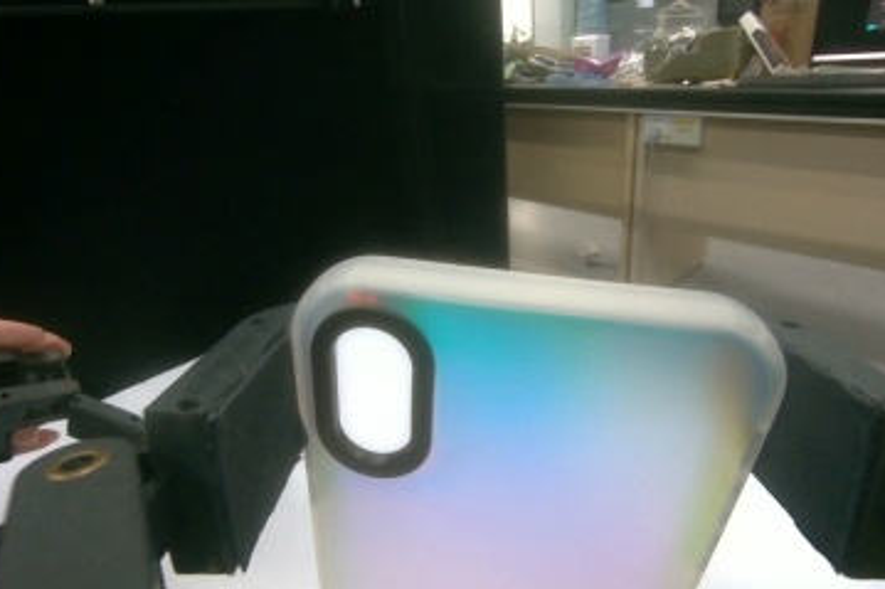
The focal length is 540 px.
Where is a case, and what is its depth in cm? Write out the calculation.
Position in the image: (560, 444)
Edge pixels: (304, 423), (770, 423)
Size in the image = 770 - 304 = 466 px
Physical size ≈ 6.9 cm
Distance = focal length * physical size / size in the image = 540 * 6.9 / 466 = 8.0 cm
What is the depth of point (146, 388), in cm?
47.9
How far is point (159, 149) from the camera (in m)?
1.070
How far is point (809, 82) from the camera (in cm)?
135.7
